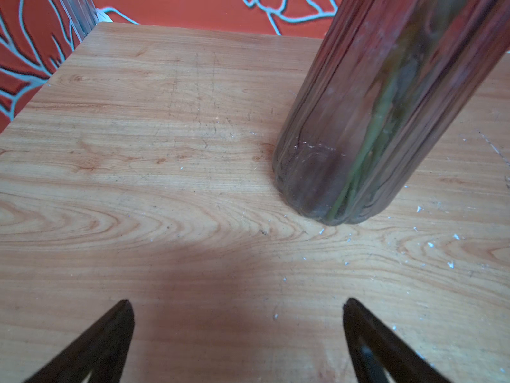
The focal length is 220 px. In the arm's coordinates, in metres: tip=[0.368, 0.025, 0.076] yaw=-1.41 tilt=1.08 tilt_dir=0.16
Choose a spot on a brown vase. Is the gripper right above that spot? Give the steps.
Brown vase: at (406, 57)
Spot straight below the gripper: (233, 325)
Offset right in the picture ≈ 0.072 m
Offset up in the picture ≈ 0.083 m
Picture right, in the arm's axes = (cos(yaw), sin(yaw)) = (cos(-1.41), sin(-1.41)) = (0.160, -0.987)
Picture up, in the arm's axes = (-sin(yaw), cos(yaw)) = (0.987, 0.160)
Move = offset right * picture right + offset up * picture up = 0.072 * (0.160, -0.987) + 0.083 * (0.987, 0.160) = (0.093, -0.058) m
Goal = tip + move = (0.368, 0.025) + (0.093, -0.058) = (0.461, -0.033) m
Distance to move = sqrt(0.093^2 + (-0.058)^2) = 0.110 m
Lined up (within 0.02 m)? 0.110 >= 0.02, so no
